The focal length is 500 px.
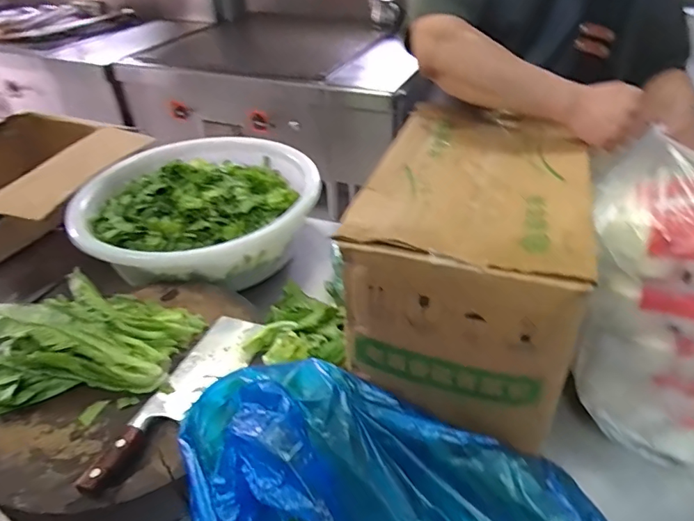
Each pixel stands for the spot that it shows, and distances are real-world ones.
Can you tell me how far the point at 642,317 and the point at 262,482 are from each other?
1.604 feet

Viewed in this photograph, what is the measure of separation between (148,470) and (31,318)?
324 mm

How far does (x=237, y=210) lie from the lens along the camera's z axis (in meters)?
0.992

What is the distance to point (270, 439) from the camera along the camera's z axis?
452 mm

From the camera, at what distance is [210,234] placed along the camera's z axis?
953 millimetres

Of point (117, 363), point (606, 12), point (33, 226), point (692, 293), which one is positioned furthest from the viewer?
point (33, 226)

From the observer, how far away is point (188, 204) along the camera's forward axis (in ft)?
3.185

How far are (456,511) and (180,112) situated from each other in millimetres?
2301

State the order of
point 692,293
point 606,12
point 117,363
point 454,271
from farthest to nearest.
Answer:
point 606,12
point 117,363
point 692,293
point 454,271

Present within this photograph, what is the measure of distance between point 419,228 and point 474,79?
0.313 m

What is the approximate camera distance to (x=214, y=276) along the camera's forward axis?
924 mm

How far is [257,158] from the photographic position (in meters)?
1.176

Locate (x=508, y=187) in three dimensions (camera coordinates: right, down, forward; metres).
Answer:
(0.219, -0.099, 0.664)

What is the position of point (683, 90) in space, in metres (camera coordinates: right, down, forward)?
(0.556, -0.281, 0.793)

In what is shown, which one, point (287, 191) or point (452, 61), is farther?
point (287, 191)

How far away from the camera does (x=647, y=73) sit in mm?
850

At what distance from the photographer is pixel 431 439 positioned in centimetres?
59.4

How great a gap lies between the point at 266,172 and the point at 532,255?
74.6 cm

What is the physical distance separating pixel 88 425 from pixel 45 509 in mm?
108

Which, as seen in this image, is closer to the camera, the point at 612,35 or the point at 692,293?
the point at 692,293

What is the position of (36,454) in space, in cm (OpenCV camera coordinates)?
(-38.6, 24.2, 64.1)

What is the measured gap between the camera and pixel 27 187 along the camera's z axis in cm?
114.5

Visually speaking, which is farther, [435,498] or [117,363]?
[117,363]
